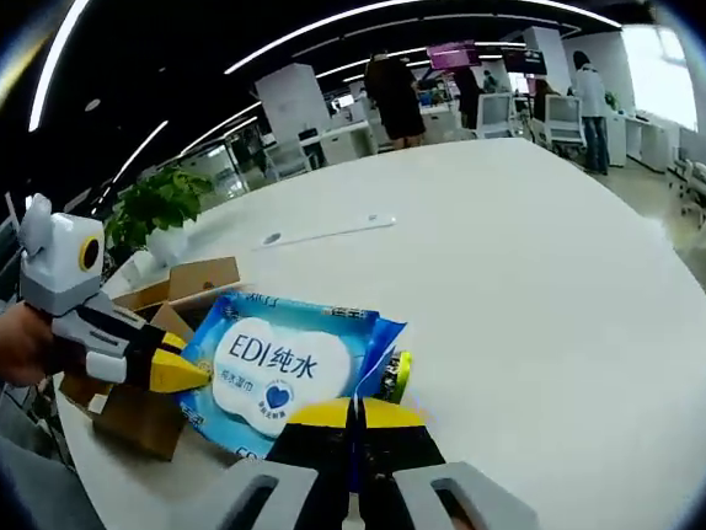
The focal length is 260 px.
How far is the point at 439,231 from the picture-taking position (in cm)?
34.8

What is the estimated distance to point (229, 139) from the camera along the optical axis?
498.4cm

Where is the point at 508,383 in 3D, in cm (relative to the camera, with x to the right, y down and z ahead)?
(11.4, 8.5, 15.1)

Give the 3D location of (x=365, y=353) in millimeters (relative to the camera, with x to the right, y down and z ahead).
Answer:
(7, 47, 133)

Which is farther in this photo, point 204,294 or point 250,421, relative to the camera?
point 204,294

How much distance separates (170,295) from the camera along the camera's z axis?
0.236 meters

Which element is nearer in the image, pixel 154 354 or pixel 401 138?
pixel 154 354

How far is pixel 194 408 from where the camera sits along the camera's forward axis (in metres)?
0.138

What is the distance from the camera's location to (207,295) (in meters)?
0.302

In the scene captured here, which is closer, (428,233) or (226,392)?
(226,392)

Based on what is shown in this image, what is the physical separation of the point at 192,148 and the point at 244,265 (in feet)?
20.573

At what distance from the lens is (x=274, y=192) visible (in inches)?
36.79

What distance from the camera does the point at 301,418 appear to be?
0.271ft

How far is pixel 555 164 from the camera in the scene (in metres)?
0.451

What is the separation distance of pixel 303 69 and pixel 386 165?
5431 mm

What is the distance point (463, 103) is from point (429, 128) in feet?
1.776

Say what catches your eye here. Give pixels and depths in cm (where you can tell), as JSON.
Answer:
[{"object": "box", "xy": [156, 311]}, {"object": "pack", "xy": [279, 360], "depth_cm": 15.0}, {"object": "potted plant", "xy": [156, 213], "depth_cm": 57.5}]

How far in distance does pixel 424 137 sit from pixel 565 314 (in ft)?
9.253
